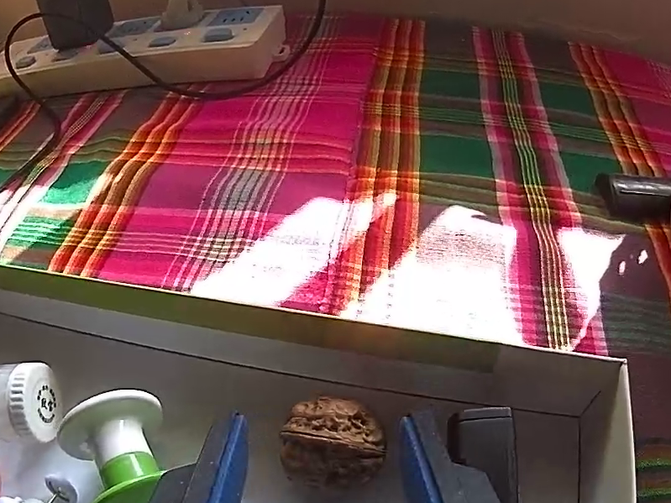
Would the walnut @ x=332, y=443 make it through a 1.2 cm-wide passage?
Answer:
no
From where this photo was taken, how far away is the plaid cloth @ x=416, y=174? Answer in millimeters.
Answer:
237 mm
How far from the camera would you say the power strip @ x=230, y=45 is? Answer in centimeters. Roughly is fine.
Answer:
29 cm
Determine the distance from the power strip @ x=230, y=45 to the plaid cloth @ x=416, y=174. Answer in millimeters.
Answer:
149 mm
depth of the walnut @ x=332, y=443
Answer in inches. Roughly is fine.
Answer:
5 in
